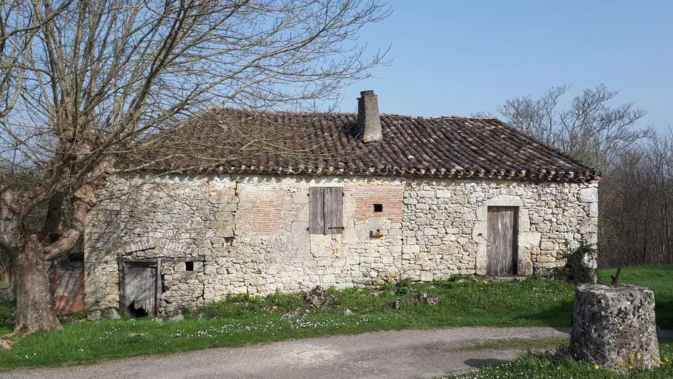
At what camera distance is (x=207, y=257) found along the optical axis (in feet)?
39.3

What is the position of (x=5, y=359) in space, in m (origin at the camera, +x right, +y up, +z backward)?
(-4.24, -2.17, -6.85)

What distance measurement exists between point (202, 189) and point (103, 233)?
2.37 m

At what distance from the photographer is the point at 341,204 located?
40.6ft

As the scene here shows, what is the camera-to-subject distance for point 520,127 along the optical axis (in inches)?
1296

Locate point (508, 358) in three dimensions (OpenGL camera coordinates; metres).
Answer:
(2.28, -2.24, -7.05)

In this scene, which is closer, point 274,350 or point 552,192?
point 274,350

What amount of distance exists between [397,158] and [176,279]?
582 centimetres

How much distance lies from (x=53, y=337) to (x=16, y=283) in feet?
4.57

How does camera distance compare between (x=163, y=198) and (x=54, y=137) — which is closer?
(x=54, y=137)

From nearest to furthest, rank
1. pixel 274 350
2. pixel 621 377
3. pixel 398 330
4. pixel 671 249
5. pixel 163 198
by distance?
pixel 621 377 → pixel 274 350 → pixel 398 330 → pixel 163 198 → pixel 671 249

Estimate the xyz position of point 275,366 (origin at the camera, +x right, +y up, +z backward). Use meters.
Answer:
(-0.76, -2.21, -6.68)

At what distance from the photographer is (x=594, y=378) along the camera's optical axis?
5.35 metres

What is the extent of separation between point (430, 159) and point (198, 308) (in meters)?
6.41

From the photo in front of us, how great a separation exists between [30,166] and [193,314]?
14.9ft

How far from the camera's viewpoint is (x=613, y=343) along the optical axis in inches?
225

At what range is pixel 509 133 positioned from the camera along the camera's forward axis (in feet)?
51.5

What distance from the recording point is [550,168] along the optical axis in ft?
42.4

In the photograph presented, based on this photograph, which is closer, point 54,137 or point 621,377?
point 621,377

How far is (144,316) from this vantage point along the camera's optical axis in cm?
1192

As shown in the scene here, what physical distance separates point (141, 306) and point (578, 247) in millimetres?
10351

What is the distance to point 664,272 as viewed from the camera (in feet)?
56.9

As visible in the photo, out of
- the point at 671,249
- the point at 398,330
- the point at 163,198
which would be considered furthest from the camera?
the point at 671,249
